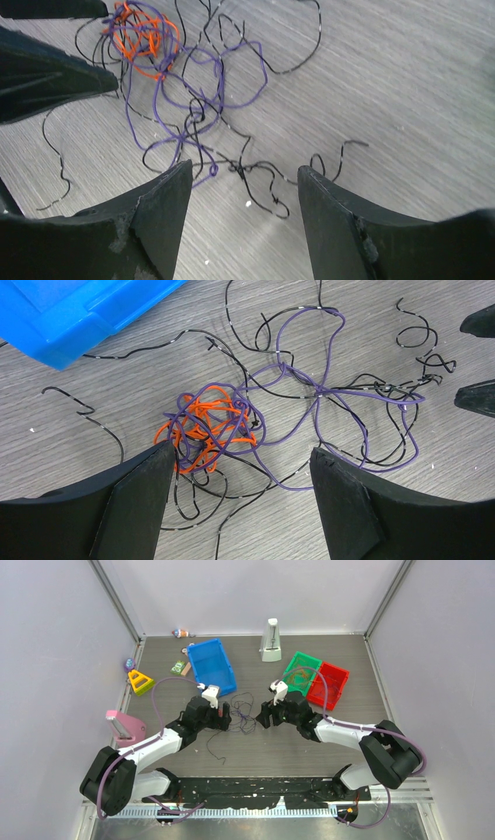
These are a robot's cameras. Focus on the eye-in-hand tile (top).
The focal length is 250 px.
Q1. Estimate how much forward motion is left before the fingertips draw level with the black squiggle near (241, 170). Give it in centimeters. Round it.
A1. Looks like 4 cm.

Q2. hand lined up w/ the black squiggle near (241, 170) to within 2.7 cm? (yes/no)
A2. No

